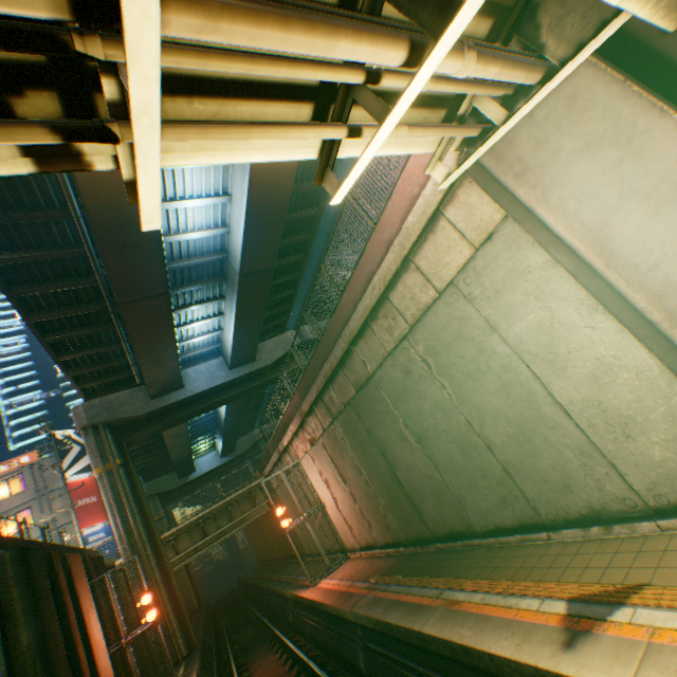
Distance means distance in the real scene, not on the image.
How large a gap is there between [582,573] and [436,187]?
6.46m

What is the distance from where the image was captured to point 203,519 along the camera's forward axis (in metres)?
23.1

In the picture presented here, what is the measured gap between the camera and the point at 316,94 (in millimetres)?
3201

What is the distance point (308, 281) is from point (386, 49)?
997 inches

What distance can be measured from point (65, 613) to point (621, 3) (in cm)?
1609

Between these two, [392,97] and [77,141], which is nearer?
[77,141]

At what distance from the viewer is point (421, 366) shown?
7.94 m

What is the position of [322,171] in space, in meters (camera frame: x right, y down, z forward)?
(-0.18, -1.80, 3.65)

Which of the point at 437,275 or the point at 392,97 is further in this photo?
the point at 437,275

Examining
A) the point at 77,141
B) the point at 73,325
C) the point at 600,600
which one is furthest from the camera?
the point at 73,325

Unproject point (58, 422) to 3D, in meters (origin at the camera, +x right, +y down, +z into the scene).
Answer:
(-45.15, 13.57, 54.62)

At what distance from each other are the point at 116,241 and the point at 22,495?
92.7 ft

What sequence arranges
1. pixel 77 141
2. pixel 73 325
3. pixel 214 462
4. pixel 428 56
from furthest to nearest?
1. pixel 214 462
2. pixel 73 325
3. pixel 428 56
4. pixel 77 141

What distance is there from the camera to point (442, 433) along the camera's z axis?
807 cm

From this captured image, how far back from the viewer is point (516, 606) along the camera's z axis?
17.2 feet

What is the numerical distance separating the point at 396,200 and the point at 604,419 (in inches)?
213

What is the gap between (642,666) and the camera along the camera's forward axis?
3314 mm

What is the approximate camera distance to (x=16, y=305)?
13672 mm

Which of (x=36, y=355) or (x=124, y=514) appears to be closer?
(x=124, y=514)

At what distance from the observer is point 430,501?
30.8 ft

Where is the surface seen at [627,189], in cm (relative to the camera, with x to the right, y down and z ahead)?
(294, -151, 345)

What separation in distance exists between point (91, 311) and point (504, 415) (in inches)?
693

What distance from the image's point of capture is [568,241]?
411 cm
